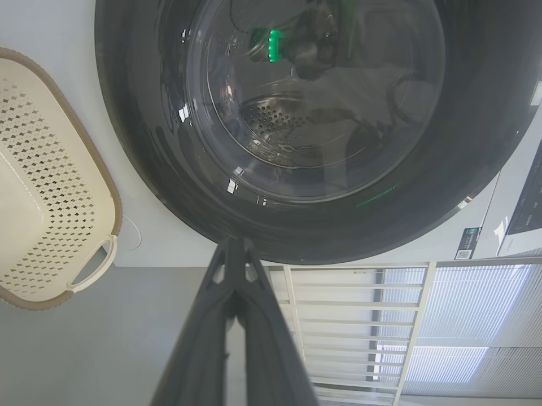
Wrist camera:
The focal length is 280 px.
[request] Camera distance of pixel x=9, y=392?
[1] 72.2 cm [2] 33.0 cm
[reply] 2
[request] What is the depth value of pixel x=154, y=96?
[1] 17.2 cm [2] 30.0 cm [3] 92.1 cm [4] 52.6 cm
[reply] 2
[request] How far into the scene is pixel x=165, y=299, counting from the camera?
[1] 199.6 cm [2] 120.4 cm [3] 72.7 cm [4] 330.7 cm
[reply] 3
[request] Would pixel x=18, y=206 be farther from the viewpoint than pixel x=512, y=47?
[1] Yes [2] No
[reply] 1
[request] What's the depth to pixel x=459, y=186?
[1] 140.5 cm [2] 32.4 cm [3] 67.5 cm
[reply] 2
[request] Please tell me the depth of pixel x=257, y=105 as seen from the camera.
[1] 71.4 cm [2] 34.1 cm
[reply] 2
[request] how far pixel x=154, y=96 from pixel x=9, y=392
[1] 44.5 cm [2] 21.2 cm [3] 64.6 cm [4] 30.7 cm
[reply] 1
